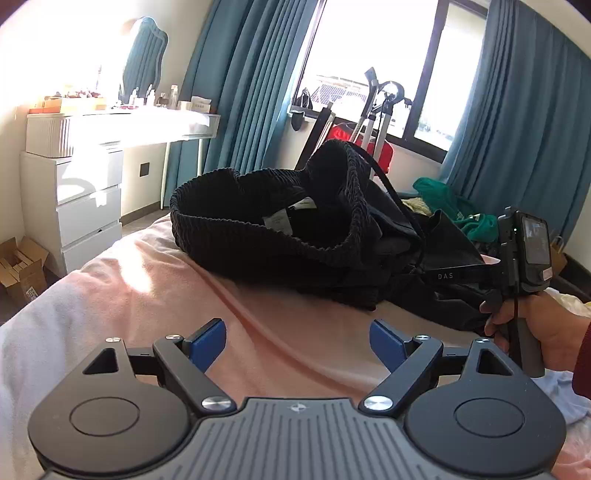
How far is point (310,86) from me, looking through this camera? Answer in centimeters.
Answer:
about 172.9 cm
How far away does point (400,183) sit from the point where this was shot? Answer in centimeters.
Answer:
about 172.2 cm
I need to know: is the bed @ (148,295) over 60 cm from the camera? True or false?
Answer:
false
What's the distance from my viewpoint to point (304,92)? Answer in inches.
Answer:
about 67.4 in
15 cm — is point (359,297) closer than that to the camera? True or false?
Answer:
false
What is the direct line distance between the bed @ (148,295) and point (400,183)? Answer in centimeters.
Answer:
about 177.7 cm
